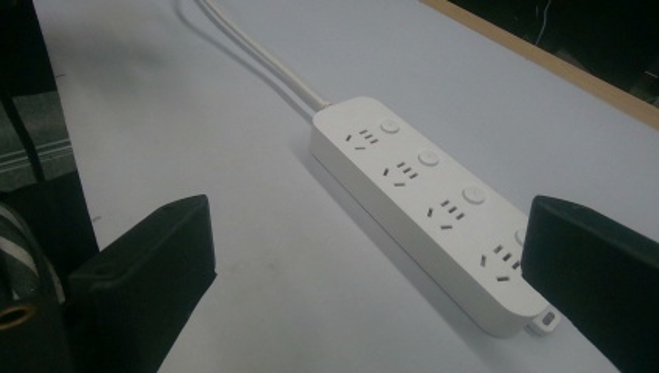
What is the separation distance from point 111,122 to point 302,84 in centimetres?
16.9

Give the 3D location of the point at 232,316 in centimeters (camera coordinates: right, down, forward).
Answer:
(-5.5, 7.4, 19.0)

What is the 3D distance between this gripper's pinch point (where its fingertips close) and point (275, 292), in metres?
0.114

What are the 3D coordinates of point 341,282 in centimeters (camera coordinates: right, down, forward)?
(0.8, 6.0, 21.0)

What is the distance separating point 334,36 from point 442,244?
0.330 metres

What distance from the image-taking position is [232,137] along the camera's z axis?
289mm

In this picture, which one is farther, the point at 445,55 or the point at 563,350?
the point at 445,55

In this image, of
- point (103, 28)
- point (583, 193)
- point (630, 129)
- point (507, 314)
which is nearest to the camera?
point (507, 314)

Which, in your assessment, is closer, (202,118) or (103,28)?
(202,118)

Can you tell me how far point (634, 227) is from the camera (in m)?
0.262

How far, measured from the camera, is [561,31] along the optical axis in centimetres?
166.0

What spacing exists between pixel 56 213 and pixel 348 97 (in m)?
0.309

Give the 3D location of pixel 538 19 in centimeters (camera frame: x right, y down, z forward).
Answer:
(103.8, -82.7, 166.0)

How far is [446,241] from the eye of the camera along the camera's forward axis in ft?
0.652

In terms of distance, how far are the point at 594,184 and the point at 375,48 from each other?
0.899 feet

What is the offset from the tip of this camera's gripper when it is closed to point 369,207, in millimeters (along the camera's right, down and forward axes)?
(20, 9, 129)

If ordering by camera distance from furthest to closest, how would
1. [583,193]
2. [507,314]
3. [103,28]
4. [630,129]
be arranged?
[103,28]
[630,129]
[583,193]
[507,314]

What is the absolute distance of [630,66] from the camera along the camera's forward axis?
137.2cm

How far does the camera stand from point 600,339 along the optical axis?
71 mm

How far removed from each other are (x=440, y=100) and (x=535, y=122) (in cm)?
9.8

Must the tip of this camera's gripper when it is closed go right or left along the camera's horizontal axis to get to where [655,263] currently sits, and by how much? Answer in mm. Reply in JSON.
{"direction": "right", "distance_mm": 51}

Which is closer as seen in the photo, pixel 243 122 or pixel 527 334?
pixel 527 334

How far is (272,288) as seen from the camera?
0.204 m

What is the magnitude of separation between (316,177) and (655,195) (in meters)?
0.291

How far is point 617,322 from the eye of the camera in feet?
0.222

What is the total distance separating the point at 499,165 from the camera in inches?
11.66

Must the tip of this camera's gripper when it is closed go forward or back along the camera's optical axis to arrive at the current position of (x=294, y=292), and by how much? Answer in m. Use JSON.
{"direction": "forward", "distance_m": 0.090}
